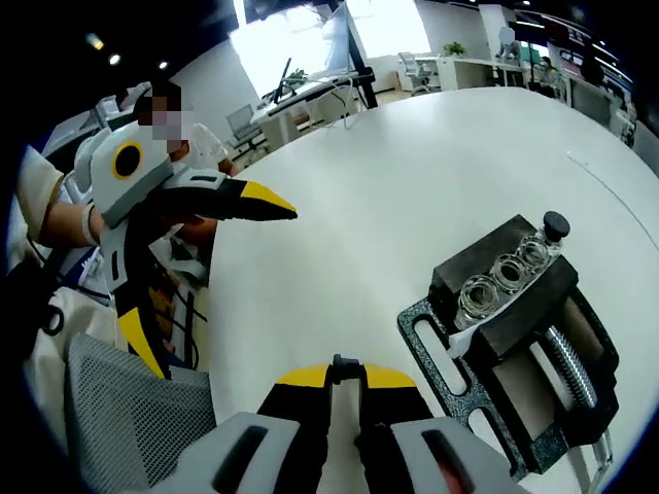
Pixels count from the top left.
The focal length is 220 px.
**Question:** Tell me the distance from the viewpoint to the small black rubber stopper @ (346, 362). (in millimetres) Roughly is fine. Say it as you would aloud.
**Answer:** one hundred twenty-six millimetres

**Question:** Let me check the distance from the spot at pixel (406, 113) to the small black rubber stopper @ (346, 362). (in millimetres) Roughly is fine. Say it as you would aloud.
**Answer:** five hundred two millimetres

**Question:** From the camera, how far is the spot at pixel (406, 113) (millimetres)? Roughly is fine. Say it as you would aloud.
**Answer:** three hundred ninety-six millimetres

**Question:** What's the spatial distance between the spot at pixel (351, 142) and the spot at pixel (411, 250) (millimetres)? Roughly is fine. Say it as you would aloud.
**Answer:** two hundred eighty-two millimetres

